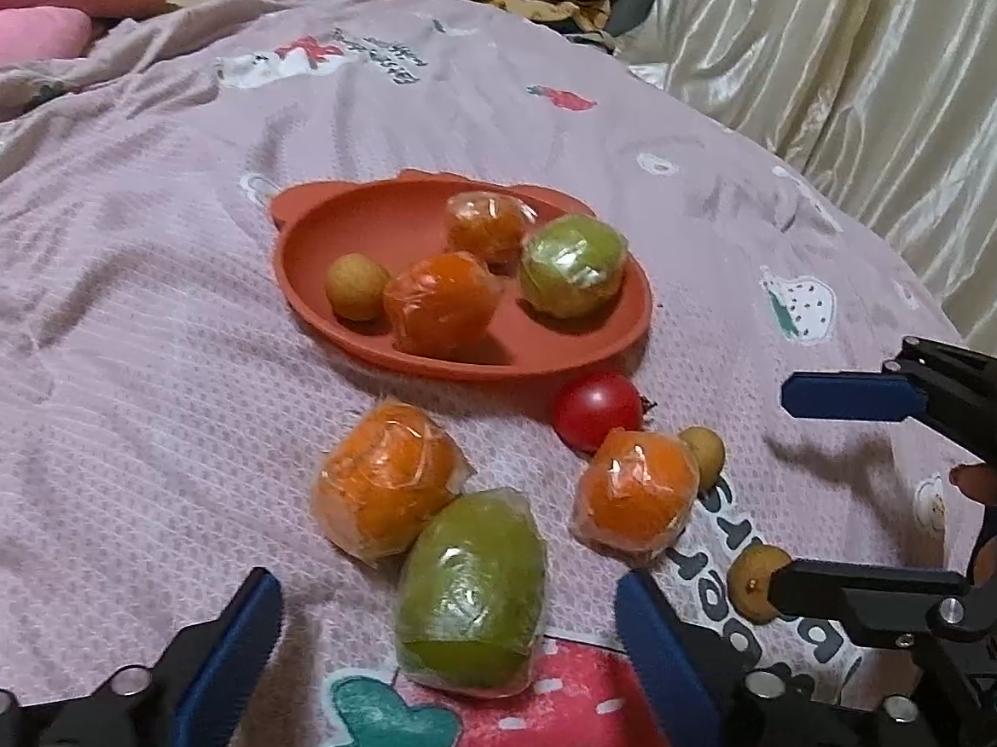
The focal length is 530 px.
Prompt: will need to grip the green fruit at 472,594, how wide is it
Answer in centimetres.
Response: About 3.4 cm across.

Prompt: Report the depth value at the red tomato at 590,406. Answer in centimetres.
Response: I'd say 17.7 cm.

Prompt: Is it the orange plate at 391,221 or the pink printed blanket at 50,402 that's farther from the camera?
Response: I'd go with the orange plate.

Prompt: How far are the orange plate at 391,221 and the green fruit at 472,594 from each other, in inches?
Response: Approximately 7.1 in.

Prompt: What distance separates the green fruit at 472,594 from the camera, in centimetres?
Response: Maybe 11.4 cm.

